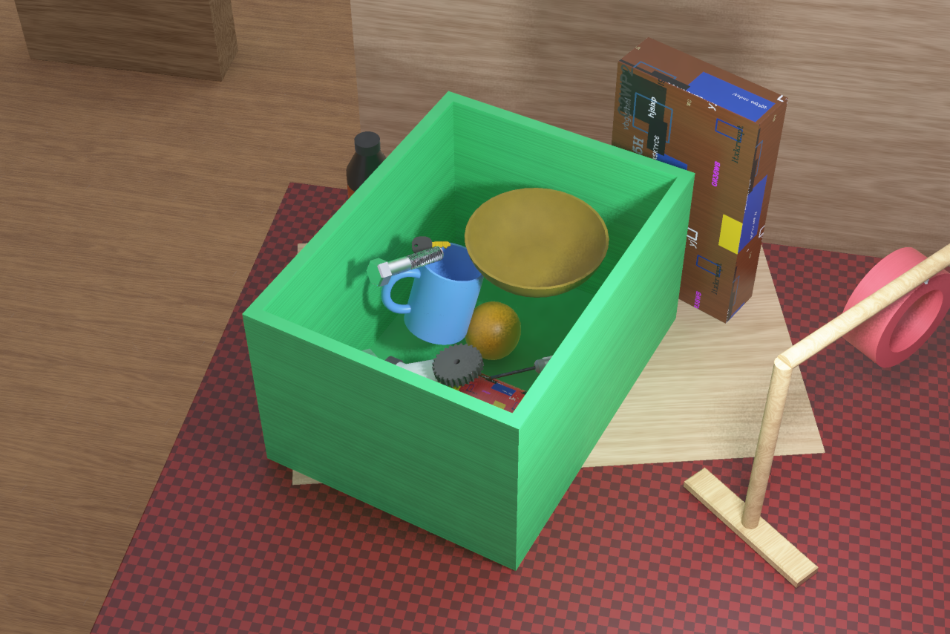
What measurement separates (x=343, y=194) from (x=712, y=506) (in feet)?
2.13

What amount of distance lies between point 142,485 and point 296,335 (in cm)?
117.1

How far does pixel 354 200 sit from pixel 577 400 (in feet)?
1.03

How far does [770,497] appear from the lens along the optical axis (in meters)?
1.51

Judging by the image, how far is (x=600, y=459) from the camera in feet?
5.08

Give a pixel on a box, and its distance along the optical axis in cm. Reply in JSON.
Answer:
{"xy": [721, 155], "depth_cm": 153.5}

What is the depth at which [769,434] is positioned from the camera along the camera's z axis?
1362 mm

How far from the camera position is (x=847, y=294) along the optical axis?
171.9 centimetres

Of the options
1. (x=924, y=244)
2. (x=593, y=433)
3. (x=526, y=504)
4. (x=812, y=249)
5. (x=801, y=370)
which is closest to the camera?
(x=526, y=504)

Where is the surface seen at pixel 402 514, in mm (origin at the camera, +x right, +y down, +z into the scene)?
(-74, 202, 1487)

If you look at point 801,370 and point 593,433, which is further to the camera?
point 801,370

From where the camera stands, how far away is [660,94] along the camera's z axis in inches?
60.67

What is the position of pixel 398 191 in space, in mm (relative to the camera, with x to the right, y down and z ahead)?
(-83, -137, 1580)

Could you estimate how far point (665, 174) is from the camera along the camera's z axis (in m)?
1.54

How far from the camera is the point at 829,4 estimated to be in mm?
1933

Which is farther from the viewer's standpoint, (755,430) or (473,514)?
(755,430)

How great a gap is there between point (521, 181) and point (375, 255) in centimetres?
19.6

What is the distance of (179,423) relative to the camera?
2.54 m

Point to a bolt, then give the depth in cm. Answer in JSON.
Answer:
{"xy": [389, 269], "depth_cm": 149.4}
